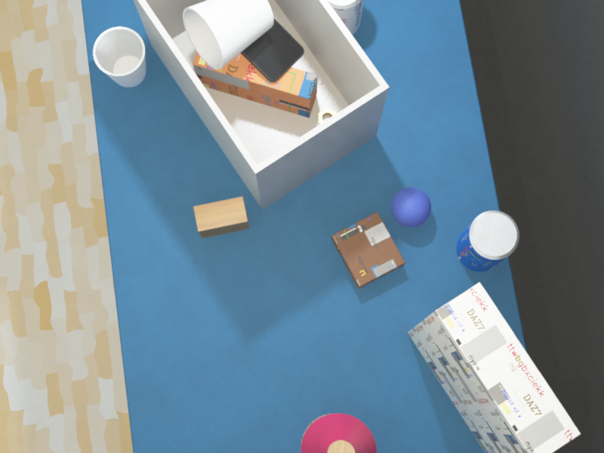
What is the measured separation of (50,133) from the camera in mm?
2109

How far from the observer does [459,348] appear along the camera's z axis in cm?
110.4

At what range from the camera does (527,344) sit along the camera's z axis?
1.867 metres

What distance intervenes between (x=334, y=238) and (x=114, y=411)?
32.15 inches

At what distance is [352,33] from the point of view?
1474mm

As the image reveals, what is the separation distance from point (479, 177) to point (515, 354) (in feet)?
1.334

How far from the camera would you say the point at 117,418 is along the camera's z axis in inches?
78.67

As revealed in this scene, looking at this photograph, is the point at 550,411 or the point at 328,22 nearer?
the point at 550,411

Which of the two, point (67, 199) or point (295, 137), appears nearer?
point (295, 137)

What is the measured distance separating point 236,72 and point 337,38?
162 mm

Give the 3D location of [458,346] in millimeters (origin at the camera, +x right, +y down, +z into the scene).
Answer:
(174, 133, 1102)

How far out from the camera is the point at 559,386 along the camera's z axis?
1684mm

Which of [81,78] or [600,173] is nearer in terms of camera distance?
[600,173]

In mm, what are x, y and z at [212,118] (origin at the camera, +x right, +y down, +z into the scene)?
(-117, -142, 1296)

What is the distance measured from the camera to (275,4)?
1492 mm

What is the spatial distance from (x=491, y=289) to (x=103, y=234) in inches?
37.38

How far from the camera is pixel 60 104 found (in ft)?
6.960
